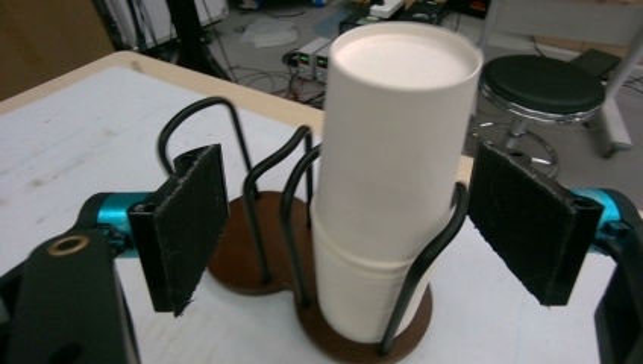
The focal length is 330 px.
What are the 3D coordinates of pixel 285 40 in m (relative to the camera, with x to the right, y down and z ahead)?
(-0.240, -0.963, 2.241)

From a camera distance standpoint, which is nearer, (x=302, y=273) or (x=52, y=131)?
(x=302, y=273)

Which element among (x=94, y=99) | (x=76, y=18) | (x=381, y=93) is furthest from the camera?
(x=76, y=18)

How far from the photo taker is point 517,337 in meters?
0.242

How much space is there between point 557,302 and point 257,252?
7.47 inches

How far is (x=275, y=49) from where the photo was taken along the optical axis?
7.032 ft

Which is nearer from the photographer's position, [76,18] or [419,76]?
[419,76]

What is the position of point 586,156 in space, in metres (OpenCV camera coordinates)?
(1.112, -0.103, 1.372)

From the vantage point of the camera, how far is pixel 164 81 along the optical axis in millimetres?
560

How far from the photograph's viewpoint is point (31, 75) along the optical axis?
147.6cm

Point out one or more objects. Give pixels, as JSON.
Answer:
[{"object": "wire cup holder", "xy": [413, 276]}]

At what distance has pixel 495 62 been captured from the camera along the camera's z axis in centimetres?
100.4

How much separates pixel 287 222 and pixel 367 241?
0.045m

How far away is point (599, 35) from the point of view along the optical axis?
1.438 metres

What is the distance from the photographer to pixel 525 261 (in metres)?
0.086

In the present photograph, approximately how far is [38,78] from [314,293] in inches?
74.17

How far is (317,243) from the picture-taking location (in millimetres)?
184

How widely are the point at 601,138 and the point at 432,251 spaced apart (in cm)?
177.4
